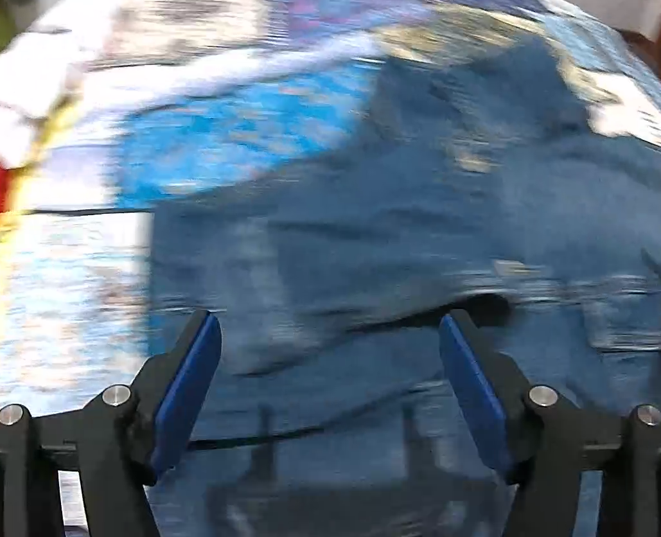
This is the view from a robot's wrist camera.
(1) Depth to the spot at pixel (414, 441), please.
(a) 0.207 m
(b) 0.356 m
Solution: a
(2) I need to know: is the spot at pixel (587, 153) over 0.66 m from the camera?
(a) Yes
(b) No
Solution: b
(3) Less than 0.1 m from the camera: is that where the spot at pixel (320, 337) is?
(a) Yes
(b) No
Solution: b
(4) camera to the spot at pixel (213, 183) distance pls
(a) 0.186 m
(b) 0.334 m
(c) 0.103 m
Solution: b
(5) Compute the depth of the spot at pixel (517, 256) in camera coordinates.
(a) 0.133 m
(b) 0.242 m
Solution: b
